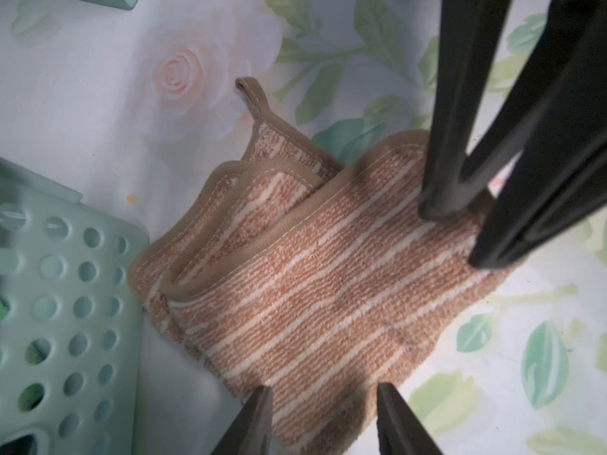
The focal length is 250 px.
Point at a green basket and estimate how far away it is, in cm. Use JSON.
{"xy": [46, 284], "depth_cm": 10.0}
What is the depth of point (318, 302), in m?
0.121
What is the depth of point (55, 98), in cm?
18.0
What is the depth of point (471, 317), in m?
0.125
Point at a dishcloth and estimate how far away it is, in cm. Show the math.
Location: (323, 300)
Edges: (222, 164), (428, 356)
Size in pixels = sqrt((428 - 222)**2 + (356 - 164)**2) = 282 px
Actual size ~ 13.9 cm
Distance from the camera = focal length * actual size / size in pixels = 250 * 13.9 / 282 = 12.3 cm
